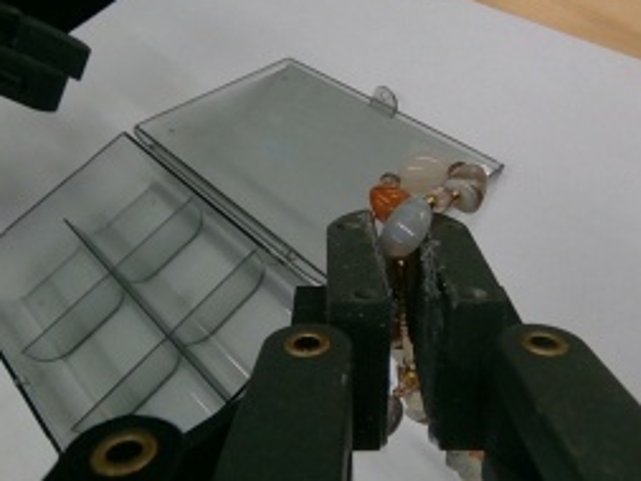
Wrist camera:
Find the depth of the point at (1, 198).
about 407 millimetres
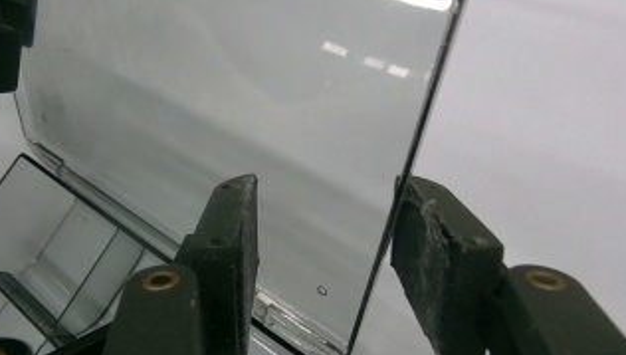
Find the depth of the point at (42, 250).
about 231 millimetres
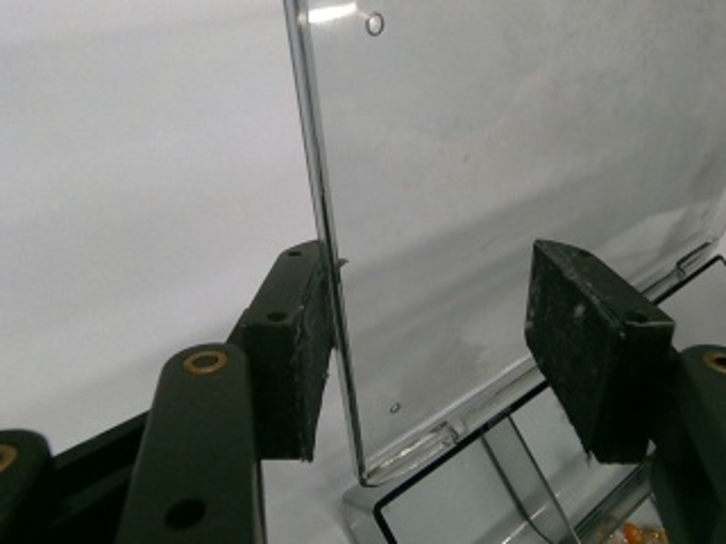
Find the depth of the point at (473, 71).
about 90 millimetres
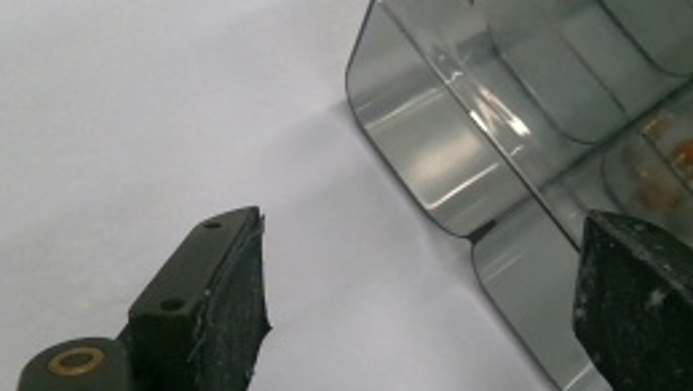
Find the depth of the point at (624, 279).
about 84 millimetres
